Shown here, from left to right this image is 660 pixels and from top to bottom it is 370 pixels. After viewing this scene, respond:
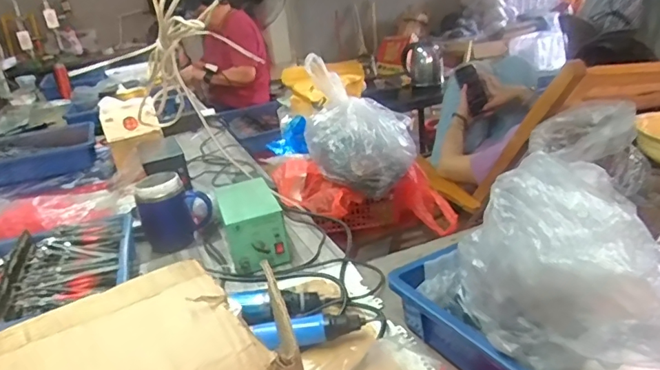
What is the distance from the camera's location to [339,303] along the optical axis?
2.293 ft

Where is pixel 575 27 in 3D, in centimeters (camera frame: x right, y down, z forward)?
(109.7, -70.3, 226.0)

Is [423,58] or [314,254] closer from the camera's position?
[314,254]

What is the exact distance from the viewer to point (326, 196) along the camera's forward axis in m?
1.029

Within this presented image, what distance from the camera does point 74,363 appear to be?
319 mm

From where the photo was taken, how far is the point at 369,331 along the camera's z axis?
64.8 cm

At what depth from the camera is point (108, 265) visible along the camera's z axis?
726mm

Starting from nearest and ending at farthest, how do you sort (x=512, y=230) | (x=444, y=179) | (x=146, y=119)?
(x=512, y=230) < (x=146, y=119) < (x=444, y=179)

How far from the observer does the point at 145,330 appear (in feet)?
1.123

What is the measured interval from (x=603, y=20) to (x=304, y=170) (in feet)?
5.722

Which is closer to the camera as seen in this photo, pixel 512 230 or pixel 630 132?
pixel 512 230

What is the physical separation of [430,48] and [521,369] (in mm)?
1990

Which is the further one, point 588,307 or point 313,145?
point 313,145

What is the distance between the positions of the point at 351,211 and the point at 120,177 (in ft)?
1.881

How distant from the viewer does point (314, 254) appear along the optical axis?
33.54 inches

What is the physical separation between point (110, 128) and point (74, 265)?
60.3 cm

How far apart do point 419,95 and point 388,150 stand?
4.722ft

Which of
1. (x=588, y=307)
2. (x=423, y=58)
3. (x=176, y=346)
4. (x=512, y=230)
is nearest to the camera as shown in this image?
(x=176, y=346)

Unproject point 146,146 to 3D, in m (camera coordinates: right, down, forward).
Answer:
(-0.434, -0.090, 1.196)

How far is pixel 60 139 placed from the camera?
1.604 metres

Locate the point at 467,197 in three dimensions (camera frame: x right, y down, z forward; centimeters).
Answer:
(36.6, 3.2, 134.9)

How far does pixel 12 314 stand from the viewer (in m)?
0.647

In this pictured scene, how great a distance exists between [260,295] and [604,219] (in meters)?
0.448
